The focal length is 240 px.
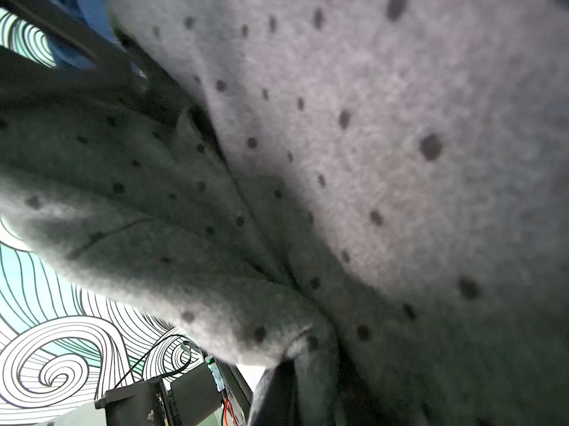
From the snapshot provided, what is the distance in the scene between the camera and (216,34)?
0.084 m

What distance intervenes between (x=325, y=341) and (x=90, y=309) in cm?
62.8

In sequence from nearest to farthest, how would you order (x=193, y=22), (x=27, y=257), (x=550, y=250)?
1. (x=550, y=250)
2. (x=193, y=22)
3. (x=27, y=257)

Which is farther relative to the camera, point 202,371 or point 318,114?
point 202,371

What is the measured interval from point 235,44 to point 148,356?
2.289ft

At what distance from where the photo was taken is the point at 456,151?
0.148ft

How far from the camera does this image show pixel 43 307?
1.644 feet

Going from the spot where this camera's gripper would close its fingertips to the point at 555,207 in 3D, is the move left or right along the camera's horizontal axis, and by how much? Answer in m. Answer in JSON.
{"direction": "right", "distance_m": 0.040}

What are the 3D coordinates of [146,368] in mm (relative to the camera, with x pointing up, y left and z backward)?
(-337, 316, -592)

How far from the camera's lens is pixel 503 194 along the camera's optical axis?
1.69 inches

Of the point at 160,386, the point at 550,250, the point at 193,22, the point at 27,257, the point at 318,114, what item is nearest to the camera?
the point at 550,250

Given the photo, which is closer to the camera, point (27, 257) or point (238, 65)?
point (238, 65)

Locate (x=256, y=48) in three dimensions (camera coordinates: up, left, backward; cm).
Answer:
(4.7, 0.8, -7.4)

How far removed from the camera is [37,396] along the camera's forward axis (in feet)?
1.698

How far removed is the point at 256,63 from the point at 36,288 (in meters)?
0.637

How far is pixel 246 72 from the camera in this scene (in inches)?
3.16

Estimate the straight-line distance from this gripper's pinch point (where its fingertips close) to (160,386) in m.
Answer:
0.343

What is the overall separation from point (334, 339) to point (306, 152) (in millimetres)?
60

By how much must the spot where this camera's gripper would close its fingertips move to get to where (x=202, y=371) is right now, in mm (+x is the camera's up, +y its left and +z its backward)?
(-155, 122, -251)

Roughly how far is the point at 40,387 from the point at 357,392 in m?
0.710

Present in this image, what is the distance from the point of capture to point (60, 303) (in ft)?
1.681

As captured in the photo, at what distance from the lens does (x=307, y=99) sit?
6.6 centimetres

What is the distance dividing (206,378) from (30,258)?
0.408 m

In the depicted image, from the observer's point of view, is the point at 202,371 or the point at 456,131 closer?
the point at 456,131

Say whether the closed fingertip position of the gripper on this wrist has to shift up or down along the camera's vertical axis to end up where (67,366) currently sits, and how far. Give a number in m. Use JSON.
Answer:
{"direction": "down", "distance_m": 0.239}

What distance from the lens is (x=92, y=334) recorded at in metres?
0.541

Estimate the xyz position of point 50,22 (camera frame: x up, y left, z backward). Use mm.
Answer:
(64, 84, -94)
